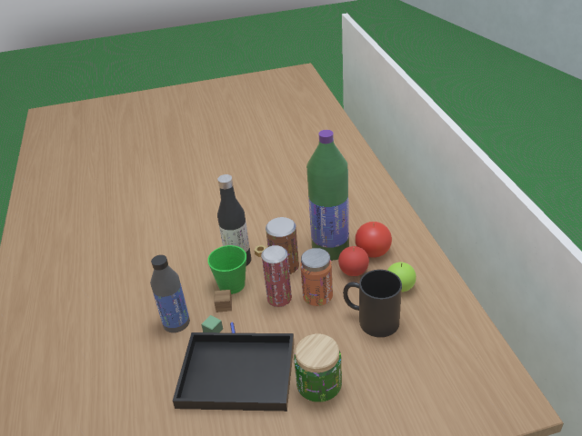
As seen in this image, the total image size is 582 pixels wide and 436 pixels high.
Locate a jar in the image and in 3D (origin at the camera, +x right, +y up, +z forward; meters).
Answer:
(318,368), at (0.048, -0.257, 1.021)

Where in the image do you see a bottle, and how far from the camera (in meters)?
[328, 197], 1.266 meters

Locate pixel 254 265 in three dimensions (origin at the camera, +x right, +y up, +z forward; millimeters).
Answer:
(-85, -110, 1382)

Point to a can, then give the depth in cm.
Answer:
(276, 275), 121.2 cm

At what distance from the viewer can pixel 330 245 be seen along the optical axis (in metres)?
1.35

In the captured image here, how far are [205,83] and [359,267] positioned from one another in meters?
1.16

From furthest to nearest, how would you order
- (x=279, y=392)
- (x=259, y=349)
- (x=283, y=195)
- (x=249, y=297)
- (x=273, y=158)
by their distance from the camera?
1. (x=273, y=158)
2. (x=283, y=195)
3. (x=249, y=297)
4. (x=259, y=349)
5. (x=279, y=392)

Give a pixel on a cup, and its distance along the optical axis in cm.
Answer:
(228, 262), 133.8 cm

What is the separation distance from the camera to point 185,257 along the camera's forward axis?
4.666 feet

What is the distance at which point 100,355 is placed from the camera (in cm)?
120.5

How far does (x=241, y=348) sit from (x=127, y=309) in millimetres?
284

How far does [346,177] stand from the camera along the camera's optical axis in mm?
1266

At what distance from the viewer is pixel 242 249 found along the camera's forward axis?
51.45 inches

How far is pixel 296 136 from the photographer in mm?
1829

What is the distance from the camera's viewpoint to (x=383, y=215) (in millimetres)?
1494

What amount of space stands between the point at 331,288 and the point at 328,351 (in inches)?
8.99

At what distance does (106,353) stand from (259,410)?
34.6cm

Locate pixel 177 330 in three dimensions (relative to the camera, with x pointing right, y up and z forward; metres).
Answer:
(-0.232, -0.230, 1.235)

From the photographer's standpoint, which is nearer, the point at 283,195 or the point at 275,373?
the point at 275,373

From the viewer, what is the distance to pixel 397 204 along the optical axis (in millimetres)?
1525
